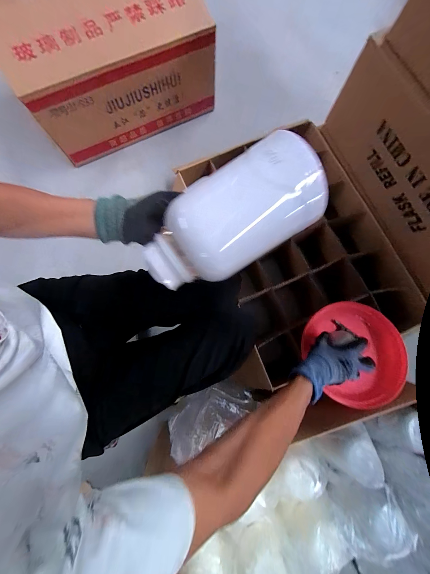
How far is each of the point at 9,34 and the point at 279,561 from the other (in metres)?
1.711

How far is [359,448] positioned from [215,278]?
48.6 cm

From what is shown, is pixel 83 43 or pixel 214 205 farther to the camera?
pixel 83 43

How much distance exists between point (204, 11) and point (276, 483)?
53.26 inches

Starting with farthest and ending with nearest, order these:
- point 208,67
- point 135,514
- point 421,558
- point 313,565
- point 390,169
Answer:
point 208,67, point 390,169, point 421,558, point 313,565, point 135,514

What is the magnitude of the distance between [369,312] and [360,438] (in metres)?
0.282

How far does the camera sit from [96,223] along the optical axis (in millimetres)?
280

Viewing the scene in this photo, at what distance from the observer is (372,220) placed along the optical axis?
58.1 cm

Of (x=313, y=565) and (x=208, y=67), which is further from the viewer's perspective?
(x=208, y=67)

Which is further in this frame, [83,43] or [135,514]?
[83,43]

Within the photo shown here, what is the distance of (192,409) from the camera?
1.635 feet

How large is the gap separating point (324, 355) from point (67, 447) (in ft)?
1.297

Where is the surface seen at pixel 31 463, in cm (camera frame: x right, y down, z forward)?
(-13.7, 13.2, 15.3)

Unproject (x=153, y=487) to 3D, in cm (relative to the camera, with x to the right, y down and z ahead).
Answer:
(-5.4, 17.5, 17.9)

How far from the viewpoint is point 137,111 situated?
2.619 feet

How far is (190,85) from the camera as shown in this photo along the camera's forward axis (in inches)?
31.85

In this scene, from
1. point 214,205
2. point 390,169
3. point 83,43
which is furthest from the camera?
point 83,43

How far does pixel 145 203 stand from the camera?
0.284 m

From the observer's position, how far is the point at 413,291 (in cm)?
53.8

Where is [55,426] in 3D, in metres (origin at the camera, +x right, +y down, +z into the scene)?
(-0.162, 0.141, 0.207)

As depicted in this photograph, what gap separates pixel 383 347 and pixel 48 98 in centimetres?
119.2

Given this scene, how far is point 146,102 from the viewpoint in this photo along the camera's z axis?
784mm

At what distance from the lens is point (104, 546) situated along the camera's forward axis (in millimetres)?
132
